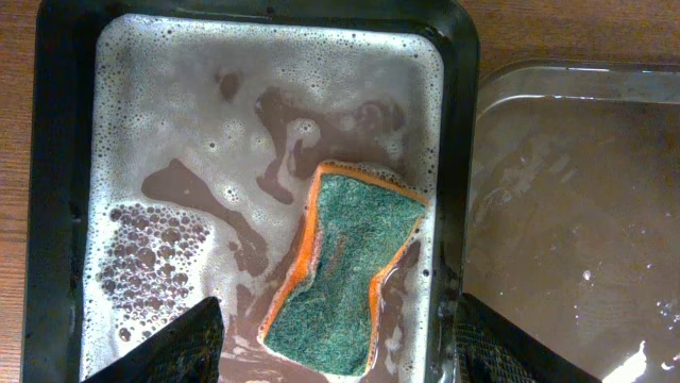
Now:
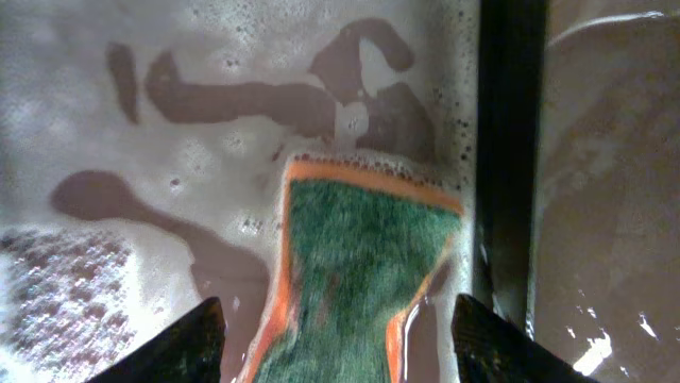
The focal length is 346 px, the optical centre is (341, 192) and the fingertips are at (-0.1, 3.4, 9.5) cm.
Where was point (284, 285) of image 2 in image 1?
[308, 245]
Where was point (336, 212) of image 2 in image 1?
[348, 195]
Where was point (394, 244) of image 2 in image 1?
[383, 218]
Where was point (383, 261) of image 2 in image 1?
[375, 229]
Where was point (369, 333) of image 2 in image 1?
[362, 277]
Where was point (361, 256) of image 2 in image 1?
[361, 226]
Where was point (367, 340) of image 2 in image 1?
[360, 282]
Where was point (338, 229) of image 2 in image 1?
[348, 207]
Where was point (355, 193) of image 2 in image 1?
[361, 184]
